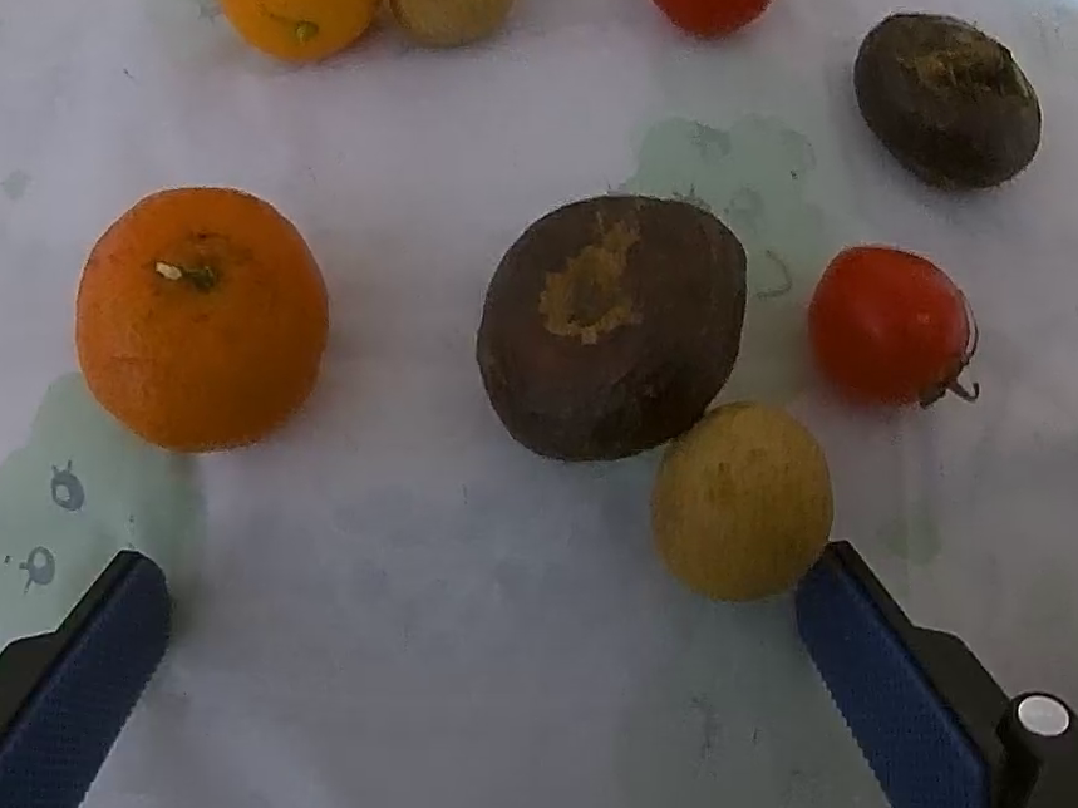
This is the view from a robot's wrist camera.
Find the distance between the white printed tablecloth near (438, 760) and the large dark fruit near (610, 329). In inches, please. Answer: Approximately 2.7 in.
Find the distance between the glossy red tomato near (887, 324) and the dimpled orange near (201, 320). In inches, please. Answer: Approximately 3.9 in.
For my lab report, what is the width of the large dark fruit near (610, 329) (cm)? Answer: Approximately 3.7 cm.
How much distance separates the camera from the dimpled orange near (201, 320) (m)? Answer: Approximately 0.095 m.
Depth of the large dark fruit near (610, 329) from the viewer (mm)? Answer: Approximately 101 mm.
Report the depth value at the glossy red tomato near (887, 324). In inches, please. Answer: Approximately 4.1 in.
